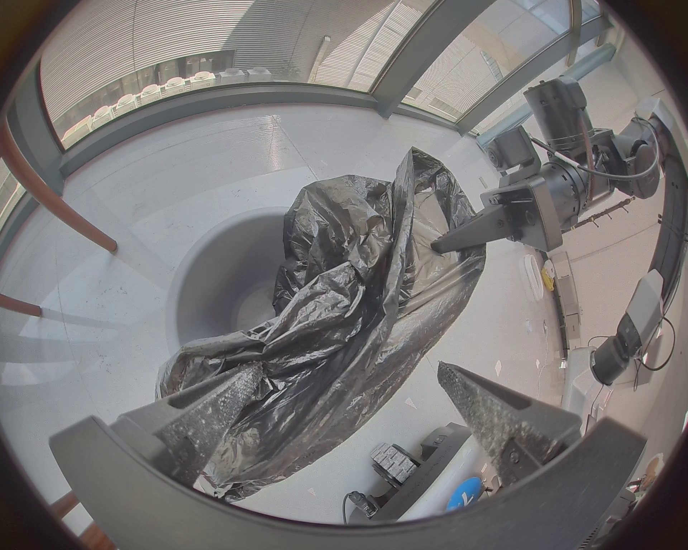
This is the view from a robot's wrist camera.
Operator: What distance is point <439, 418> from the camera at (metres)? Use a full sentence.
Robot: In camera coordinates, point <439, 418> has a depth of 0.480 m.
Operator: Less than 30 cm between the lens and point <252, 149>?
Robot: no
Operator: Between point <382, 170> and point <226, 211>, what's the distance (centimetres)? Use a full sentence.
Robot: Going straight from point <382, 170> to point <226, 211> covers 58.4 cm.
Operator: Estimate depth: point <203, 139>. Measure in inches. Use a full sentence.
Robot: In camera coordinates, point <203, 139> has a depth of 15.6 in.
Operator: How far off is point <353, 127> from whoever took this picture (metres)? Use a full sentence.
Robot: From the lens, point <353, 127> is about 0.695 m away.
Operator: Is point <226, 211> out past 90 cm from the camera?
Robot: no
